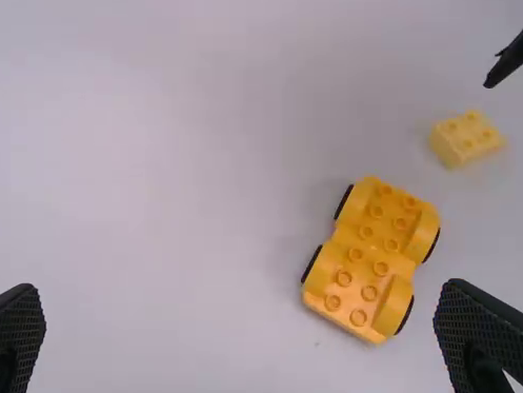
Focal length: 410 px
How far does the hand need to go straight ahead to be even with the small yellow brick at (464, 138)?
19.1 cm
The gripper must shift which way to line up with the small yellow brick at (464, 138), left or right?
right
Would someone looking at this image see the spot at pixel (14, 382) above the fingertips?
no
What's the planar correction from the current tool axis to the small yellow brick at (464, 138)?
15.7 cm to the right, 4.2 cm down
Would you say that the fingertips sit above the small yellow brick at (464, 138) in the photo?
no
